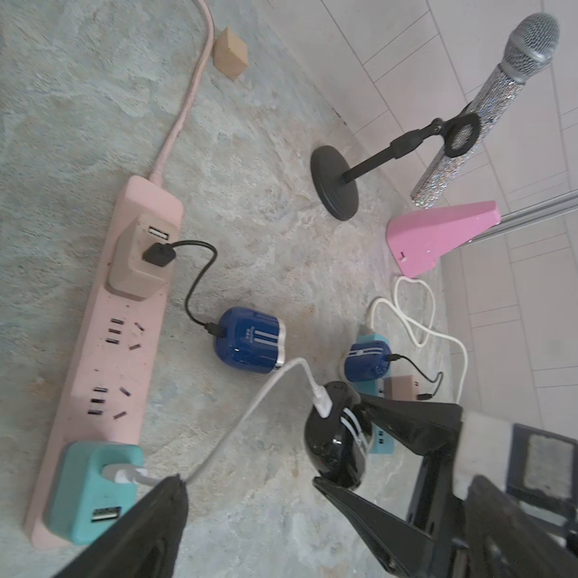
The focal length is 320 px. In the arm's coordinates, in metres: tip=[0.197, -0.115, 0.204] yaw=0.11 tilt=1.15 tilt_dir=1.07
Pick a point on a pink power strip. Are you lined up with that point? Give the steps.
Pink power strip: pixel (103, 400)
Where the gripper would land if lowered straight down: (138, 468)
Gap right in the picture ≈ -0.005 m
Gap up in the picture ≈ 0.035 m
Picture right, in the arm's axes = (cos(yaw), sin(yaw)) = (cos(0.11), sin(0.11)) = (0.994, 0.110)
Picture up, in the arm's axes = (-sin(yaw), cos(yaw)) = (-0.110, 0.994)
Move = gap right × picture right + gap up × picture up = -0.005 × (0.994, 0.110) + 0.035 × (-0.110, 0.994) = (-0.009, 0.034) m
Goal = tip + move = (0.197, -0.115) + (-0.009, 0.034) = (0.188, -0.081) m
Distance to move = √((-0.009)² + 0.034²) = 0.035 m
Lined up (within 0.02 m)? 0.035 ≥ 0.02, so no
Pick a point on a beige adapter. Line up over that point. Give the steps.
Beige adapter: pixel (135, 275)
Where the gripper would land if lowered straight down: (138, 468)
Gap right in the picture ≈ -0.017 m
Gap up in the picture ≈ 0.097 m
Picture right, in the arm's axes = (cos(yaw), sin(yaw)) = (cos(0.11), sin(0.11)) = (0.994, 0.110)
Picture up, in the arm's axes = (-sin(yaw), cos(yaw)) = (-0.110, 0.994)
Move = gap right × picture right + gap up × picture up = -0.017 × (0.994, 0.110) + 0.097 × (-0.110, 0.994) = (-0.028, 0.095) m
Goal = tip + move = (0.197, -0.115) + (-0.028, 0.095) = (0.169, -0.020) m
Distance to move = √((-0.028)² + 0.095²) = 0.099 m
Lined up before the move (within 0.02 m)? 0.099 ≥ 0.02, so no
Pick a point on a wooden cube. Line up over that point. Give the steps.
Wooden cube: pixel (231, 59)
Where the gripper would land if lowered straight down: (138, 468)
Gap right in the picture ≈ 0.045 m
Gap up in the picture ≈ 0.394 m
Picture right, in the arm's axes = (cos(yaw), sin(yaw)) = (cos(0.11), sin(0.11)) = (0.994, 0.110)
Picture up, in the arm's axes = (-sin(yaw), cos(yaw)) = (-0.110, 0.994)
Move = gap right × picture right + gap up × picture up = 0.045 × (0.994, 0.110) + 0.394 × (-0.110, 0.994) = (0.001, 0.397) m
Goal = tip + move = (0.197, -0.115) + (0.001, 0.397) = (0.198, 0.282) m
Distance to move = √(0.001² + 0.397²) = 0.397 m
Lined up before the move (within 0.02 m)? 0.397 ≥ 0.02, so no
